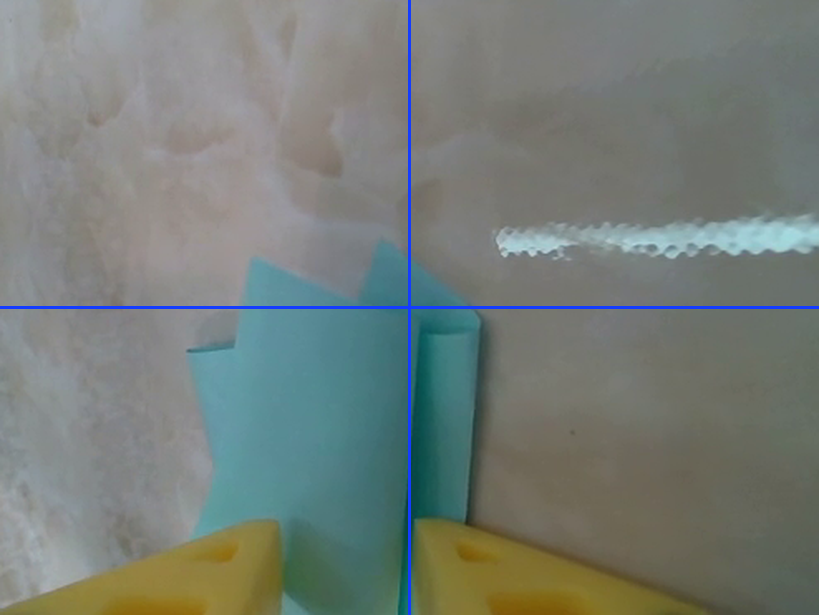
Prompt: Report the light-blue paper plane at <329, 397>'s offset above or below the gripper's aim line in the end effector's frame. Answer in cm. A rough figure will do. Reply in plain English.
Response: 2 centimetres up in the wrist view.

